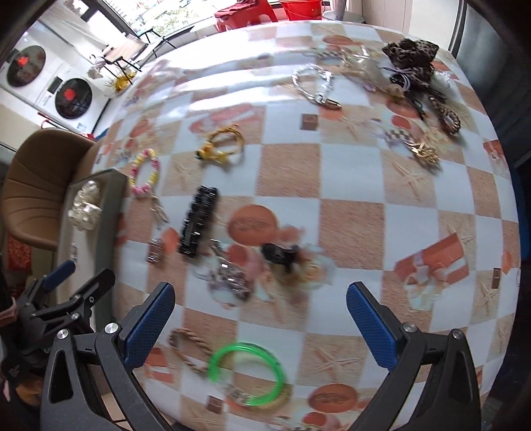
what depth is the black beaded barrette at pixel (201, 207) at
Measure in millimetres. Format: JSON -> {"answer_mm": 215}
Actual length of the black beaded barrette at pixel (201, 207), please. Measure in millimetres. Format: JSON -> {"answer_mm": 79}
